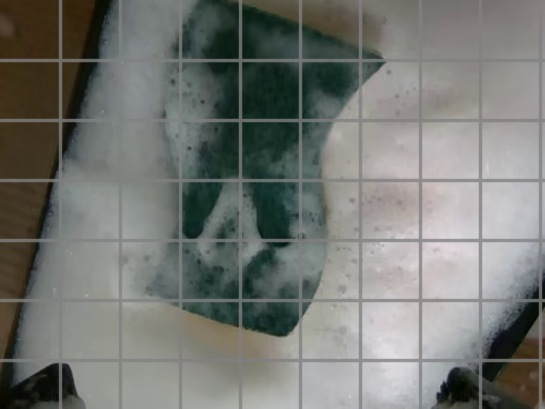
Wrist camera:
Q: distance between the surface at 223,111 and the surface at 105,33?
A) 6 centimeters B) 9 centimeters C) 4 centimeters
A)
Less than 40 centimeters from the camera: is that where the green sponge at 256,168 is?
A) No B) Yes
B)
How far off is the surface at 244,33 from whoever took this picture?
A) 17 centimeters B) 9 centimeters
A)
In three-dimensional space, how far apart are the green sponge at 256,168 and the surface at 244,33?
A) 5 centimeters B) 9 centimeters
A)
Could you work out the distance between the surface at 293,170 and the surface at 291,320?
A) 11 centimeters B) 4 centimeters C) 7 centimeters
C)
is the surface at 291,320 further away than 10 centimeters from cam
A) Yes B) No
A)
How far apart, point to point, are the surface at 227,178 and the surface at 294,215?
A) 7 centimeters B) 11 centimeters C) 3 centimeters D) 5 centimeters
C)
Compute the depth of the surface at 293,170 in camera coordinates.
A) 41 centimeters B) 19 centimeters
B)
